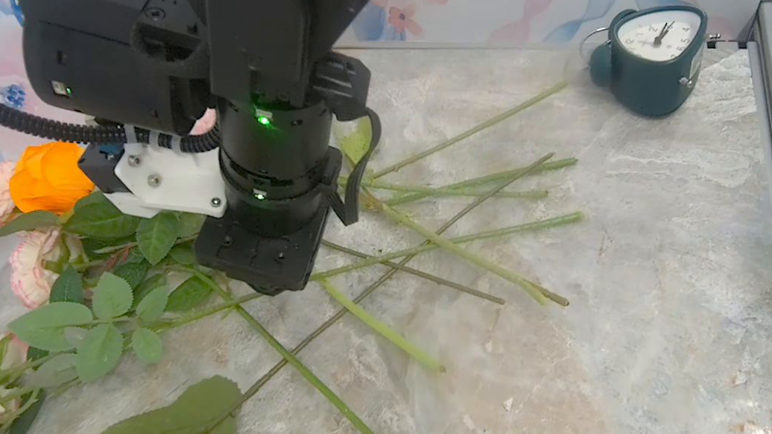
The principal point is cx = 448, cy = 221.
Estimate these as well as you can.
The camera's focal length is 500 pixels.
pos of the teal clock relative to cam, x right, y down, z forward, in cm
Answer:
17.9, -14.4, 43.4
